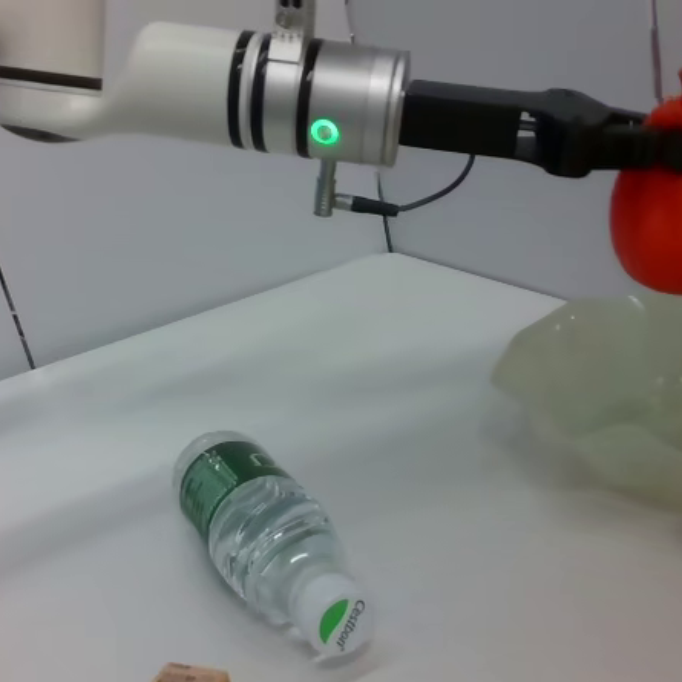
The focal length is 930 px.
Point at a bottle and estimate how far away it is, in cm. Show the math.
Pixel: (267, 538)
Endpoints: (231, 590), (319, 504)
Span in pixels = √((319 - 231)² + (590 - 504)²) = 123 px
Actual span ≈ 6.0 cm
Depth = focal length × actual span / span in pixels = 930 × 6.0 / 123 = 45.4 cm
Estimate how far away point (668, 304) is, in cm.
59.4
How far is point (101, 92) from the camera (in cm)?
46.1
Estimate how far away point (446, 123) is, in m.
0.44
